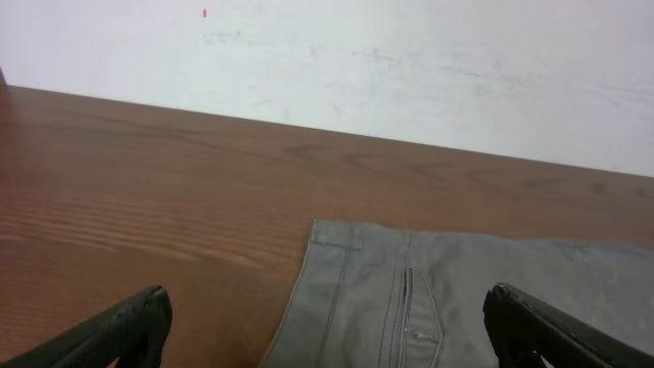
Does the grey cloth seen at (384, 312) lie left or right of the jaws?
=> right
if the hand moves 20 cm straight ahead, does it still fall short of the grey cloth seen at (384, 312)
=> no
